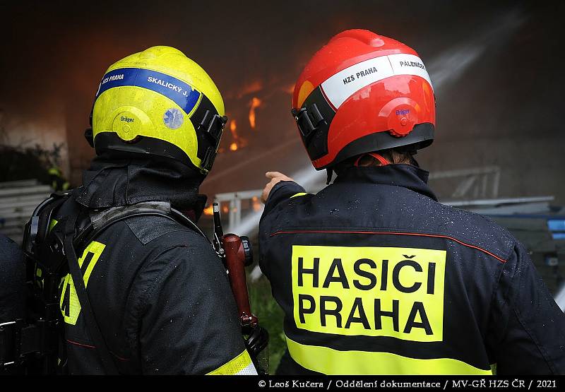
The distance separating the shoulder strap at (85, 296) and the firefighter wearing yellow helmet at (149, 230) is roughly 17.5 cm.
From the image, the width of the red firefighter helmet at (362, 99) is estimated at 26.6 cm.
